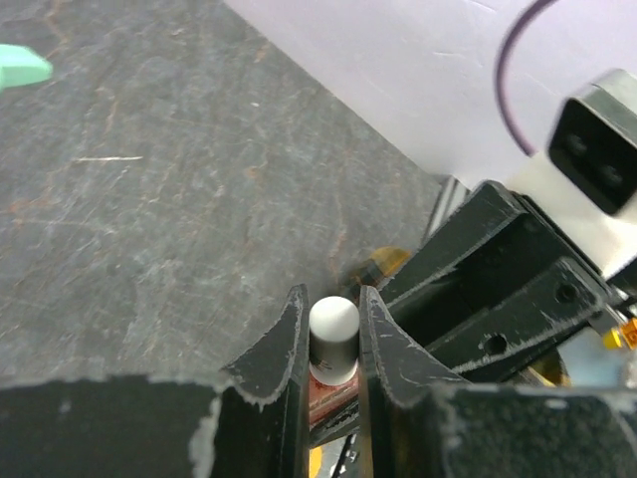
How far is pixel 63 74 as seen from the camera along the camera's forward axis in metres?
0.509

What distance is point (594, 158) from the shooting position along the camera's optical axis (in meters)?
0.159

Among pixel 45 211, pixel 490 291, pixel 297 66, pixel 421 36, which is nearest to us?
pixel 490 291

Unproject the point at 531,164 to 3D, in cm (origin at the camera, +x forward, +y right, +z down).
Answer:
(18.8, 9.6, -3.3)

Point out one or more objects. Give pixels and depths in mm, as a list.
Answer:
- white cap (333,329): 123 mm

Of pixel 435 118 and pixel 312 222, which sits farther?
pixel 435 118

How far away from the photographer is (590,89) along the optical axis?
0.151m

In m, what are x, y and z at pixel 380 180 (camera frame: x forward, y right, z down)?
(0.699, 0.102, -0.095)

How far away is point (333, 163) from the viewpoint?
663mm

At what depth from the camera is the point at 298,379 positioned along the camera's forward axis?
77 millimetres

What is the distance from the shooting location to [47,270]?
0.407 meters

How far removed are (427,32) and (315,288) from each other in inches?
16.99

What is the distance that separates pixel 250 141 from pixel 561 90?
0.468m

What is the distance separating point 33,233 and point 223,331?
0.200 metres

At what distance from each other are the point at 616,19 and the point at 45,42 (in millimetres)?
712

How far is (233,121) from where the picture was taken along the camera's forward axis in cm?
60.2

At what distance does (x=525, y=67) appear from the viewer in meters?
0.624

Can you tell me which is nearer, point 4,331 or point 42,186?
point 4,331
